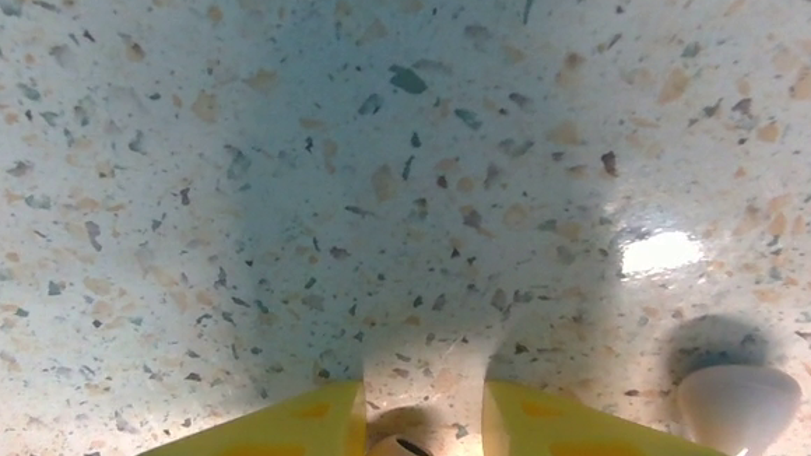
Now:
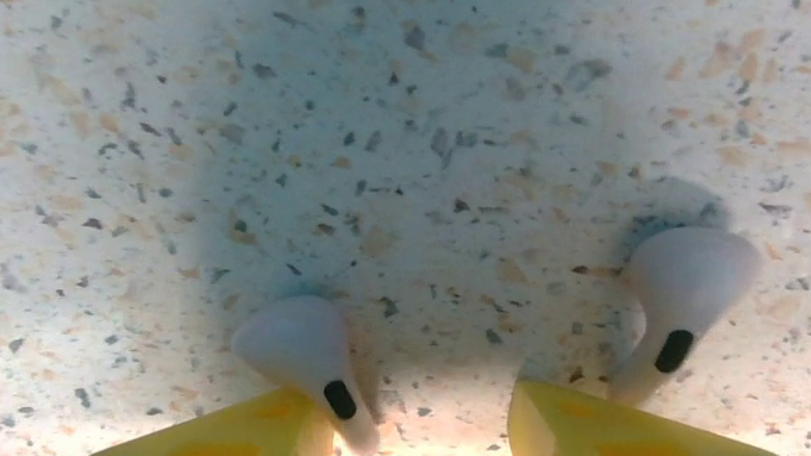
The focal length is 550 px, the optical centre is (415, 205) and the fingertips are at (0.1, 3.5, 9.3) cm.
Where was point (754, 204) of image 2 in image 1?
[790, 333]
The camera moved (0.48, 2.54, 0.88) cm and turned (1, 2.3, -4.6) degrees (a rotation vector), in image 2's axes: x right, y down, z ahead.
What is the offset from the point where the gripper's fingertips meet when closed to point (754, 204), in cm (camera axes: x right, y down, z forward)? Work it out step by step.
Same point in image 1: (790, 333)
Lens distortion: small
Corrected for the turn = (790, 333) rotated by (-1, -2.3, 4.6) degrees = (749, 368)
Parallax in y = 368 - 204 = 164 px
Pixels from centre = 368 - 205 = 163 px
Depth = (focal length * move down - pixels from centre * move ahead) / parallax = (550 * 2.54 - 163 * 0.88) / 164 = (1397 - 143.44) / 164 = 1253.56 / 164 = 7.6 cm
Right of the camera = (x - centre x) * depth / focal length = (754 - 415) * 7.6 / 550 = 4.7 cm
Down from the camera = (y - centre y) * depth / focal length = (204 - 205) * 7.6 / 550 = 0.0 cm
From the fingertips = (right, down, depth) - fingertips = (4.7, 0.0, 7.6) - (0.1, 3.5, 9.3) = (4.6, -3.5, -1.7) cm
Between the fingers? no
